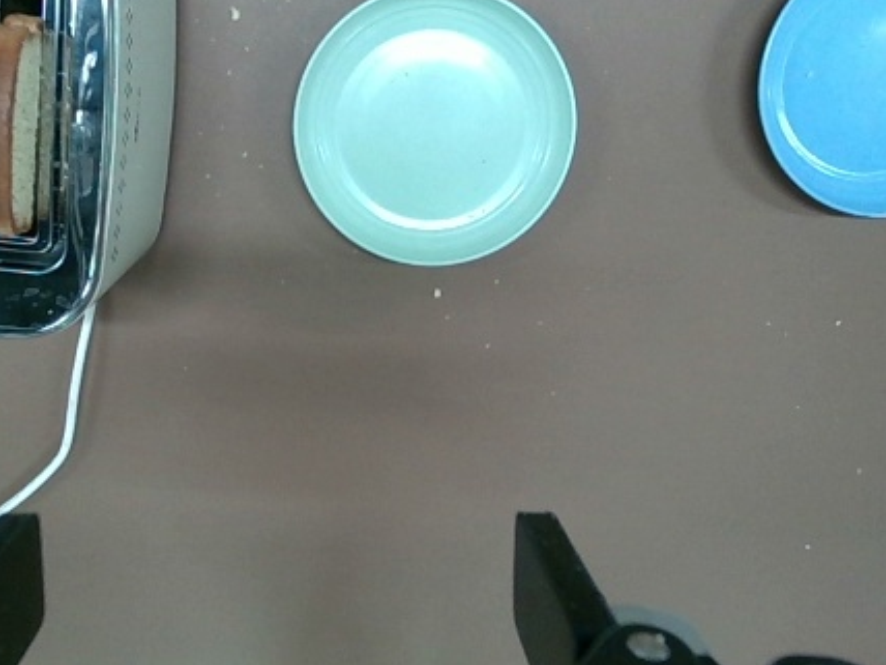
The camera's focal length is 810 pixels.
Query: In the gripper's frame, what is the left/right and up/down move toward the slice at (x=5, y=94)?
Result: Left: 139 millimetres, then up: 105 millimetres.
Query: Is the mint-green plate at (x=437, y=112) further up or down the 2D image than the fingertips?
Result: Up.
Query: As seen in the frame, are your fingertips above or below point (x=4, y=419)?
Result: Below.
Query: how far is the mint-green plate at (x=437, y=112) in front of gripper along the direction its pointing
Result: 424 millimetres.
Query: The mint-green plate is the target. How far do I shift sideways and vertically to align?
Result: Right: 86 millimetres, then up: 107 millimetres.
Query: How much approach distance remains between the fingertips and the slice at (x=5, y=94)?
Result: 211 millimetres.
